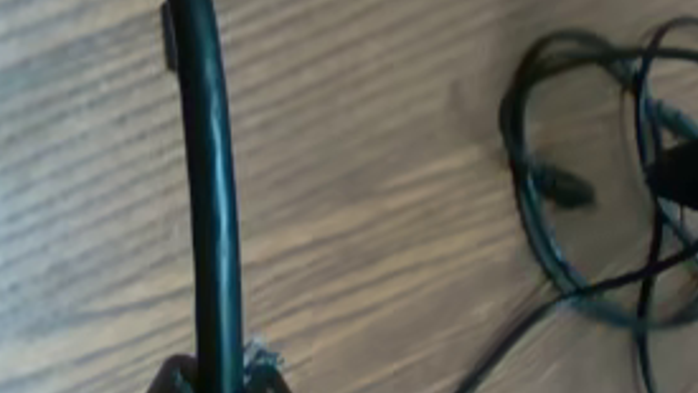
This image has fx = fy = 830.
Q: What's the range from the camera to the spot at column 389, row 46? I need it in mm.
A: 368 mm
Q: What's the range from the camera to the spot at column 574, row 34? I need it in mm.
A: 456 mm
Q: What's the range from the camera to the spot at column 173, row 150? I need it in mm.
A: 295 mm
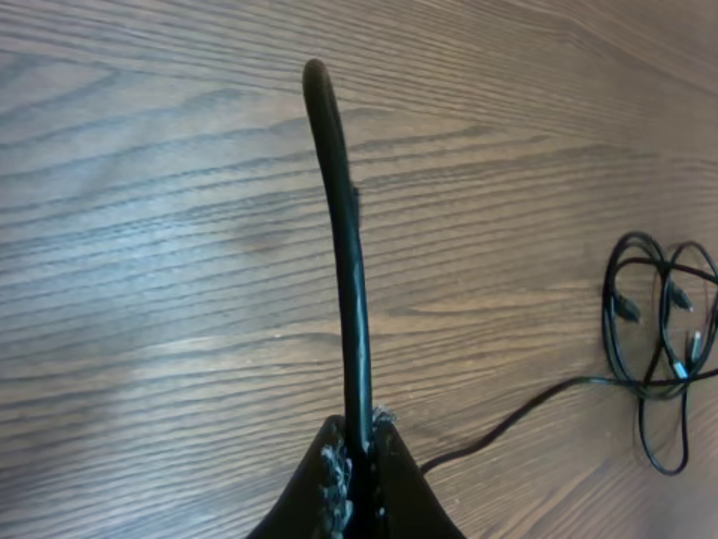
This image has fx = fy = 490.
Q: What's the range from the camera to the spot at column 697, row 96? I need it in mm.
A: 557 mm
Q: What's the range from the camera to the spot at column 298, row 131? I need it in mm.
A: 258 mm
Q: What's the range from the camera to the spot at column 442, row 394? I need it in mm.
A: 316 mm
